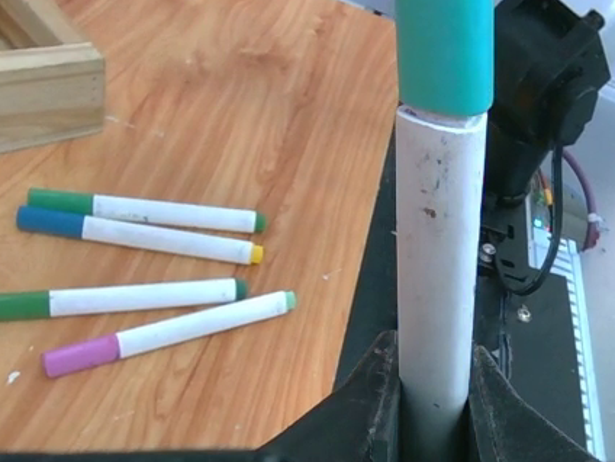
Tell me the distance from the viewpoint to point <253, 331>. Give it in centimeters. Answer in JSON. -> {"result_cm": 34.1}
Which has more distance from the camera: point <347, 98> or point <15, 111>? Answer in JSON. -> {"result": "point <347, 98>"}
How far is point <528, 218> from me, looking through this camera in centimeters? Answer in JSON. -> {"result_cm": 46.7}
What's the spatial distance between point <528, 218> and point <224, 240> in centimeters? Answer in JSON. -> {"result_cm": 23.8}
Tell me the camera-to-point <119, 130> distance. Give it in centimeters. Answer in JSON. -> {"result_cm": 42.7}
